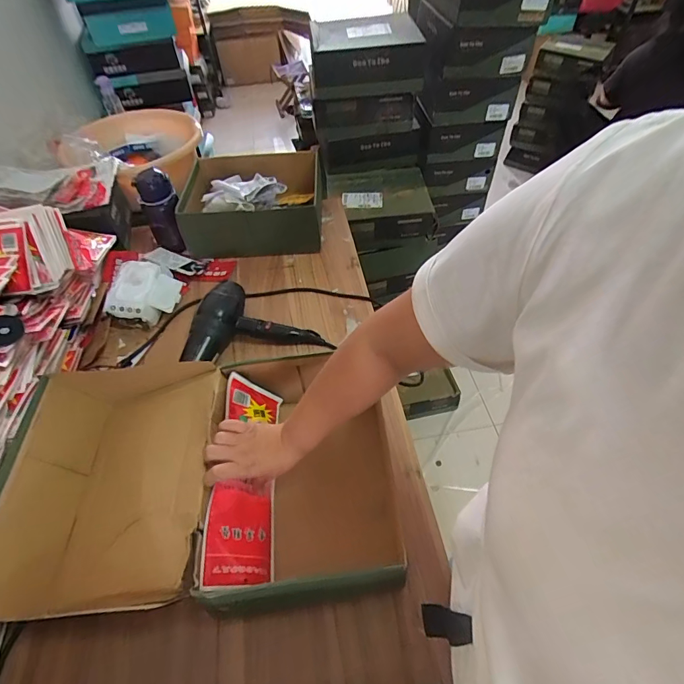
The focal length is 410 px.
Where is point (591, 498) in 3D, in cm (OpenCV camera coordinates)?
(11.6, 7.3, 19.3)

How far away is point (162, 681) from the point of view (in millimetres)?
532

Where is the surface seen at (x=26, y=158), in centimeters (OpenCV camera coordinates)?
(-95.5, -55.4, 125.0)

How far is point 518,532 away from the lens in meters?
0.223

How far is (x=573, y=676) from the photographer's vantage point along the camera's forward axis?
197mm

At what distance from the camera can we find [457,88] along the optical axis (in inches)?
49.60

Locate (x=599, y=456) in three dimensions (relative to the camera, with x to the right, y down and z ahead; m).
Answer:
(0.120, 0.053, 0.192)

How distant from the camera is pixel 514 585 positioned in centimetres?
22.8

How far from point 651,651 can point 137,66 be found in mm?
2266

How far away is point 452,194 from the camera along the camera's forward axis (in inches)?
60.83

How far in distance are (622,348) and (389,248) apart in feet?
4.037

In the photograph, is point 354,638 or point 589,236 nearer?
point 589,236

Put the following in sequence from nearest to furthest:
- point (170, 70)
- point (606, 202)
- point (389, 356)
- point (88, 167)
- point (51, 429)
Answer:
point (606, 202) < point (389, 356) < point (51, 429) < point (88, 167) < point (170, 70)

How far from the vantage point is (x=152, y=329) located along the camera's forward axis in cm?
88.4

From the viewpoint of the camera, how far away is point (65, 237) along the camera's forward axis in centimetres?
82.6

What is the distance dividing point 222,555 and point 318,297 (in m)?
0.552

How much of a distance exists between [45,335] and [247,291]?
0.388 m

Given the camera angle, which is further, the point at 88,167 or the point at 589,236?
the point at 88,167

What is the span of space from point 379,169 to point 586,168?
53.02 inches

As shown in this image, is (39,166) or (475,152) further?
(475,152)

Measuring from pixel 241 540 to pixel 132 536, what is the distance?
14.4 centimetres

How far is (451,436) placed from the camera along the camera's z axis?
1.476 meters

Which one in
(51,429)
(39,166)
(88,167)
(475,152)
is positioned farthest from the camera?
(475,152)
